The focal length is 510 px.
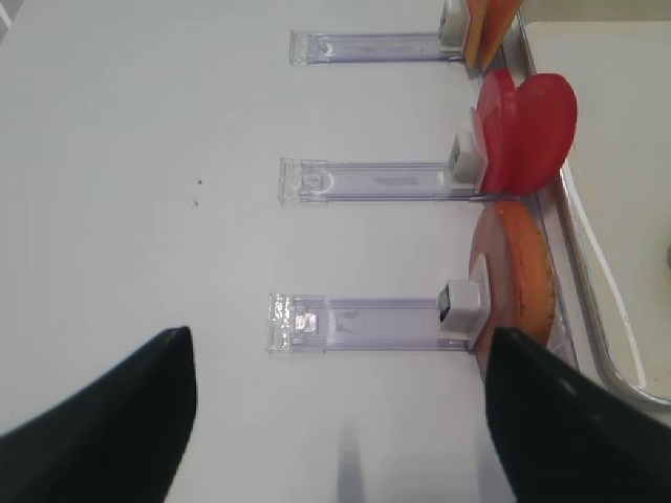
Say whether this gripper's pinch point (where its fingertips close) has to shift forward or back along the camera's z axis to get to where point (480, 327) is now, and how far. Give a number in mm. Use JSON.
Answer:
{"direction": "forward", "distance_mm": 164}

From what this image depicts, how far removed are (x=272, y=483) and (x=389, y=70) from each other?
1.097ft

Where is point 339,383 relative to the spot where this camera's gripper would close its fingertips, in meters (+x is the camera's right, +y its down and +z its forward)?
(0.001, 0.065, 0.188)

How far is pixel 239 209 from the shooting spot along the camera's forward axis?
0.378 metres

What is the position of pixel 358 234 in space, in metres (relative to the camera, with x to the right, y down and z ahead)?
(0.015, 0.004, 0.364)

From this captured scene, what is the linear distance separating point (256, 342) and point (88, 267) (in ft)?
0.431

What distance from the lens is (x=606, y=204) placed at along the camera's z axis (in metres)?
0.371

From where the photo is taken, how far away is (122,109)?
1.417 ft

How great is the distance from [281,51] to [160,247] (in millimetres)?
215

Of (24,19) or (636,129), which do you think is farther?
(24,19)

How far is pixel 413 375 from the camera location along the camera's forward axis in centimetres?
31.1

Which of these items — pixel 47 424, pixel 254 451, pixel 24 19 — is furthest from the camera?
pixel 24 19

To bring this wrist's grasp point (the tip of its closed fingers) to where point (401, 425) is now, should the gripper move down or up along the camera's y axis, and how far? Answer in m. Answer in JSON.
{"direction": "down", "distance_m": 0.085}

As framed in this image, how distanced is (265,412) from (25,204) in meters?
0.240

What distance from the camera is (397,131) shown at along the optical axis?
16.27 inches

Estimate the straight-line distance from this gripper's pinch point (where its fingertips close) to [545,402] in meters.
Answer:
0.047

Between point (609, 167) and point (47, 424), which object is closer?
point (47, 424)

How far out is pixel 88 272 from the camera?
35.2 cm

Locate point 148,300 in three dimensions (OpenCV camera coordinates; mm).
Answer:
(-124, 47, 341)

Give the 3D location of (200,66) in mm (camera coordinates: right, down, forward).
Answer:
(-121, -144, 458)

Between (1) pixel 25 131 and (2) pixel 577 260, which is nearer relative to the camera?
(2) pixel 577 260

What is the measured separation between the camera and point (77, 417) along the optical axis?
0.079m

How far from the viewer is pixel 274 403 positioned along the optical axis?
30.4cm

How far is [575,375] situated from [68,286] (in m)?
0.338

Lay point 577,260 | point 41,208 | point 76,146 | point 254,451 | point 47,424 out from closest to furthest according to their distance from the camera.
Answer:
point 47,424, point 254,451, point 577,260, point 41,208, point 76,146

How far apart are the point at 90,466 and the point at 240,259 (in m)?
0.284

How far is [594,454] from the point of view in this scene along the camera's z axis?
73 millimetres
